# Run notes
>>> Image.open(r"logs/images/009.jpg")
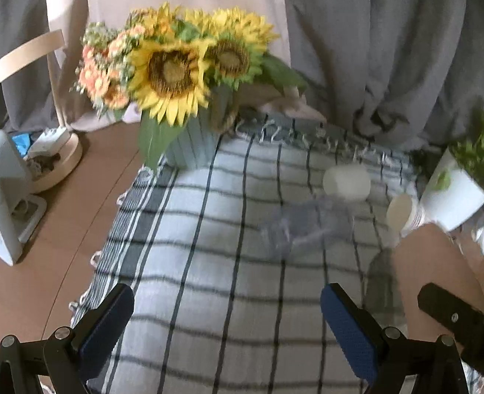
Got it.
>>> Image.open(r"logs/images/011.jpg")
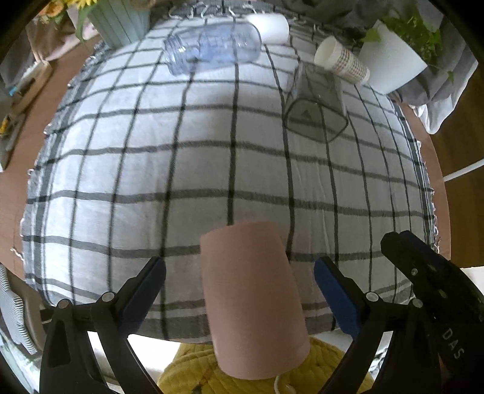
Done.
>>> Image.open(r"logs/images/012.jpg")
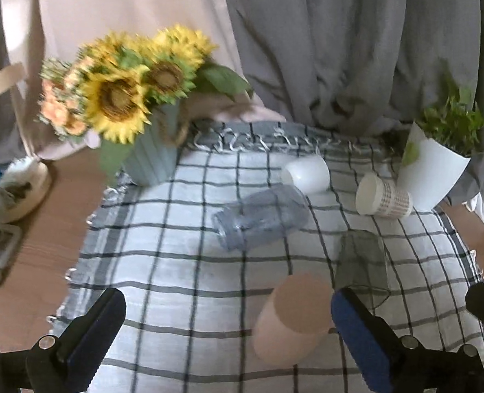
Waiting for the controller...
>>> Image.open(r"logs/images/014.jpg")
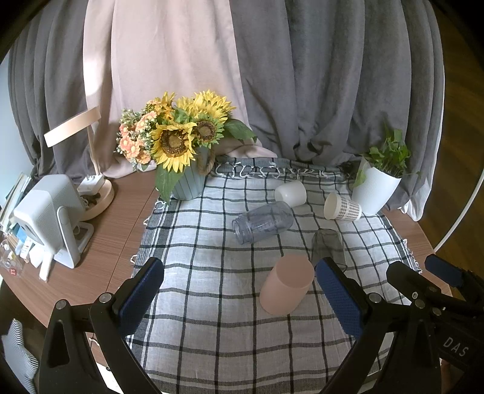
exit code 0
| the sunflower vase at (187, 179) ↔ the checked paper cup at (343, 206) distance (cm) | 39.4 |
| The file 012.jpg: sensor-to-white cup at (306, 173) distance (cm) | 39.8 |
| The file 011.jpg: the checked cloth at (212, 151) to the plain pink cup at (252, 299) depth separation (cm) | 7.4 |
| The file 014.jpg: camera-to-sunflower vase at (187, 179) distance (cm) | 44.0 |
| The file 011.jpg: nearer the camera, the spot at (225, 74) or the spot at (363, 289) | spot at (363, 289) |
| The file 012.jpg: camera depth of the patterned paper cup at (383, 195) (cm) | 36.5 |
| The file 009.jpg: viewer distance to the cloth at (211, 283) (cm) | 26.1 |
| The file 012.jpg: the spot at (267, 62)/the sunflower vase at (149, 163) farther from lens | spot at (267, 62) |
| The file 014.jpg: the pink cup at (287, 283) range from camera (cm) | 22.3 |
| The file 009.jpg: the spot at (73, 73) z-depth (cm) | 39.0 |
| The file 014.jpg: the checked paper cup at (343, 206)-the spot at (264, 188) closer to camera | checked paper cup at (343, 206) |
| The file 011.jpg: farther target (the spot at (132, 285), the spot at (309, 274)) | spot at (309, 274) |
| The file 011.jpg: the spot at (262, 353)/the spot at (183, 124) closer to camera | spot at (262, 353) |
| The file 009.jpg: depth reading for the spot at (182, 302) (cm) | 24.0 |
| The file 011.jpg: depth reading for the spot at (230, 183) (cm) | 17.9 |
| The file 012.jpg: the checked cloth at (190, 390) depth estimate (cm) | 20.3 |
